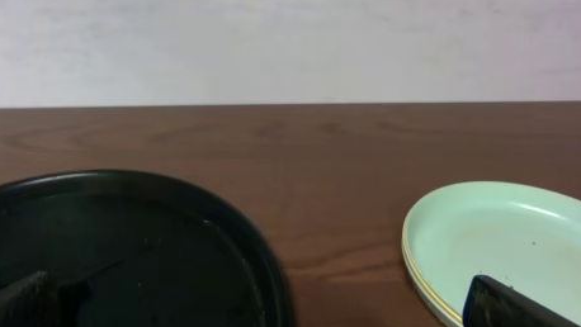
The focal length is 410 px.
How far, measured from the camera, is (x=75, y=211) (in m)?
0.38

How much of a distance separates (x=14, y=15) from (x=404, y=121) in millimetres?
565

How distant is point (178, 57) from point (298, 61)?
178mm

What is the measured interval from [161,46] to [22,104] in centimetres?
24.4

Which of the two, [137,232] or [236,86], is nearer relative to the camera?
[137,232]

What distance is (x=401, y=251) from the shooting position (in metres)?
0.36

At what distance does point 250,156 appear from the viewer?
50.4cm

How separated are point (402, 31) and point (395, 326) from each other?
44.8 centimetres

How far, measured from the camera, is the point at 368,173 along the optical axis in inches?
18.66

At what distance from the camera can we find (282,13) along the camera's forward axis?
576 mm

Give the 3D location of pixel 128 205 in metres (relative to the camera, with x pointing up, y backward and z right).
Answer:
(-0.042, -0.395, -0.160)

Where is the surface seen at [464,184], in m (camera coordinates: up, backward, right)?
(-0.020, -0.398, 0.162)

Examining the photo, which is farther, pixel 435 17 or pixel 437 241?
pixel 435 17

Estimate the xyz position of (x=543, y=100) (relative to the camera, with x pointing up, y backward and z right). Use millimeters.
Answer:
(100, -686, 401)

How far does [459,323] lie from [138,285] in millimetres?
234

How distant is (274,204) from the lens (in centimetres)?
41.9

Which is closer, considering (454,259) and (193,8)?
(454,259)

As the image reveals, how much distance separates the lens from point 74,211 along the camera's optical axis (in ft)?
1.25

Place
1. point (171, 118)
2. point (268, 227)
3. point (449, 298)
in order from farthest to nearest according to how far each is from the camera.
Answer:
point (171, 118), point (268, 227), point (449, 298)

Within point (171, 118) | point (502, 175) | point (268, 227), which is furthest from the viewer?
point (171, 118)

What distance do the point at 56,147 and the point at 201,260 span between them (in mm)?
303

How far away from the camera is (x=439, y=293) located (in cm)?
31.5

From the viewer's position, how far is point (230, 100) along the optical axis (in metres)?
0.64
